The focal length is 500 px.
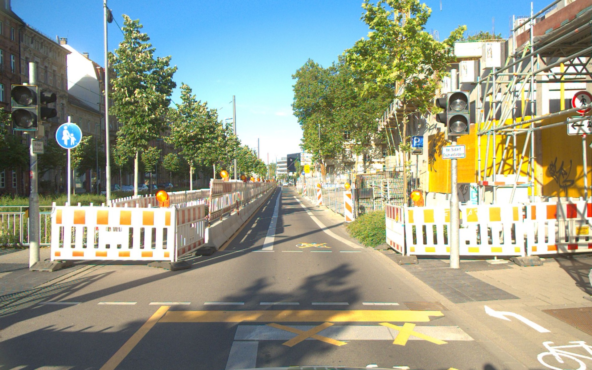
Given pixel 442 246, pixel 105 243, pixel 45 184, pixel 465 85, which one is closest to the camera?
pixel 442 246

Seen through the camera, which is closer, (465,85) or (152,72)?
(152,72)

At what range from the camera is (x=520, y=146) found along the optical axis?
13.5 m

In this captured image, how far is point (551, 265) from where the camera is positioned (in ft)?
28.6

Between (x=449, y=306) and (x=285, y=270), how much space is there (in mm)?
3415

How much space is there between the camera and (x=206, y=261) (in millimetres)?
9976

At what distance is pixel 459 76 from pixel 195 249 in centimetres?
2153

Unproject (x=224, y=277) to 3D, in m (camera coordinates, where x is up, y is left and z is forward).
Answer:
(-1.51, 1.27, 8.28)

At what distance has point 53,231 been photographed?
11341mm

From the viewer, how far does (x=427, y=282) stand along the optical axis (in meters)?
7.94

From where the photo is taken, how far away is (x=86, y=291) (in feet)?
23.4

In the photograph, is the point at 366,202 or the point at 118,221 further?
the point at 366,202

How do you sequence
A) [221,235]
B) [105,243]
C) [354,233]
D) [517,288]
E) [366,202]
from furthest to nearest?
1. [366,202]
2. [354,233]
3. [221,235]
4. [105,243]
5. [517,288]

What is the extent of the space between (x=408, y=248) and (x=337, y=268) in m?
3.12

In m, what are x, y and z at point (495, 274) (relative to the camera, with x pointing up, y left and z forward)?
(-1.47, -3.26, 8.33)

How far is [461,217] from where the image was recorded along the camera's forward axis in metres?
9.51

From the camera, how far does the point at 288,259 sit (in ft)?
33.7

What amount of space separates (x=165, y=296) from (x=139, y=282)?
113cm

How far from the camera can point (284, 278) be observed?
817 centimetres

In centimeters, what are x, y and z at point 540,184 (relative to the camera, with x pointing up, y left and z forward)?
(-6, -631, 1309)

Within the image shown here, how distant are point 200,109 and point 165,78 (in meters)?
9.44

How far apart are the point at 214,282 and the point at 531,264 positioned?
5.50 meters

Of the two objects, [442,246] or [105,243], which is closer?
[442,246]
